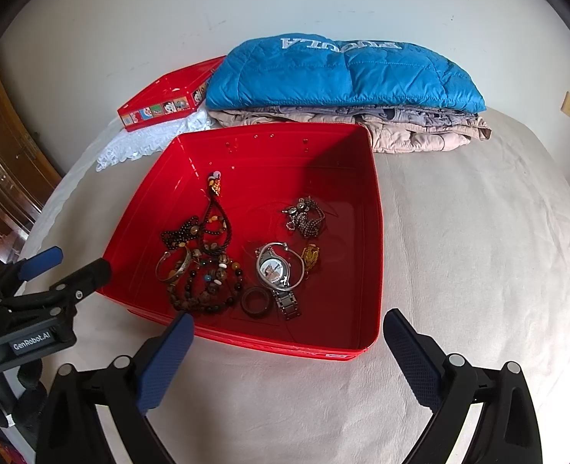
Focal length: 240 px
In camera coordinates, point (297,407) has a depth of 15.4 cm.
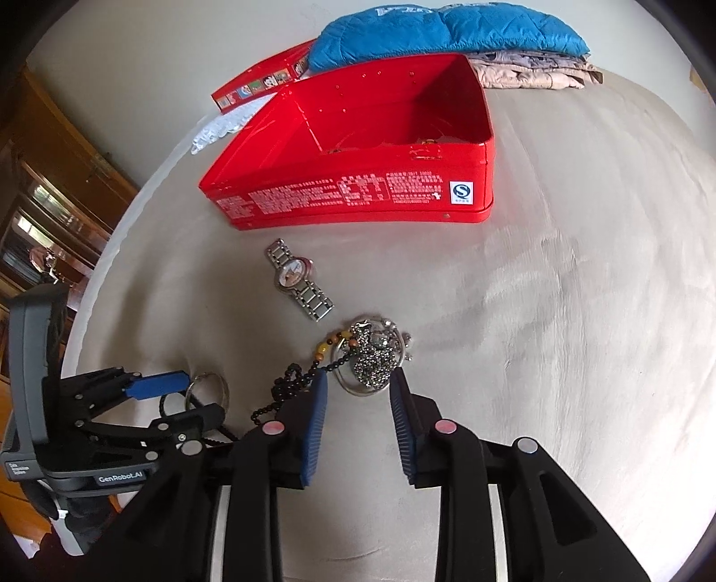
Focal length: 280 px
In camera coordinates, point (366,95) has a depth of 29.4 cm.
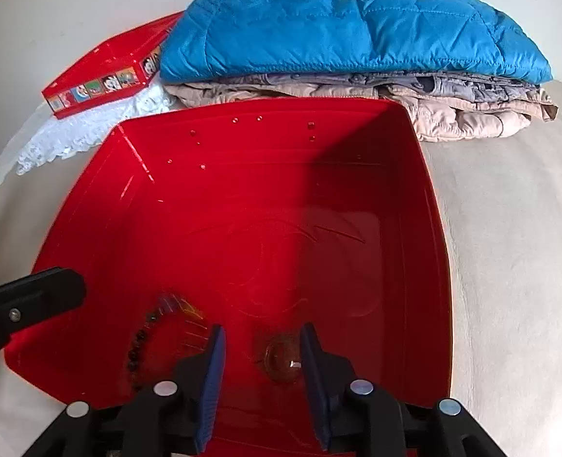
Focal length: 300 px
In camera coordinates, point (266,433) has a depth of 14.4 cm.
